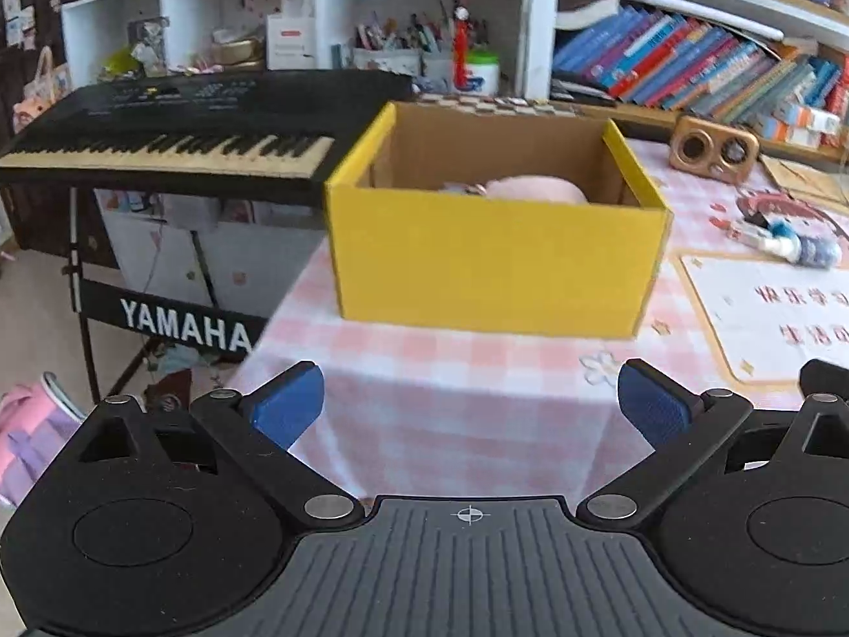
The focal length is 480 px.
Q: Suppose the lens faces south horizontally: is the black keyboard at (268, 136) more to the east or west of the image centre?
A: east
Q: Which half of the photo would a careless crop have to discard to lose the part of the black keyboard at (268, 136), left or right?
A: left
